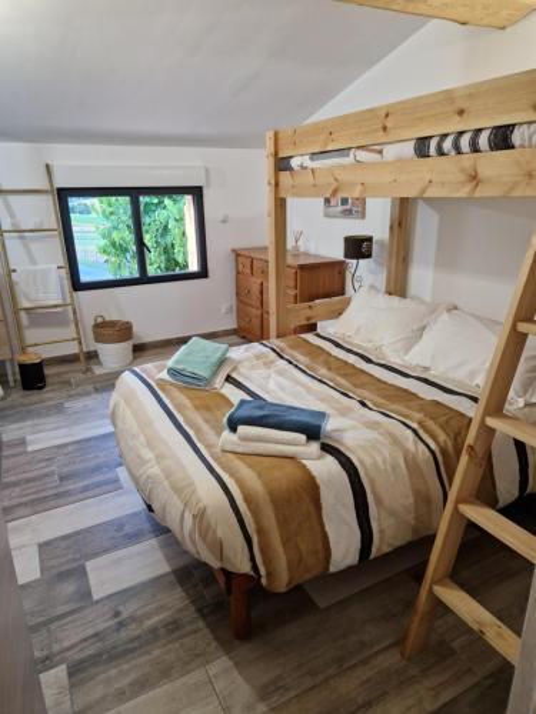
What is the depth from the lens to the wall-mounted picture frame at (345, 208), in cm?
397.8
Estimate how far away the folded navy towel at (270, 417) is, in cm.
173.9
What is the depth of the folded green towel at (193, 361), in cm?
237.3
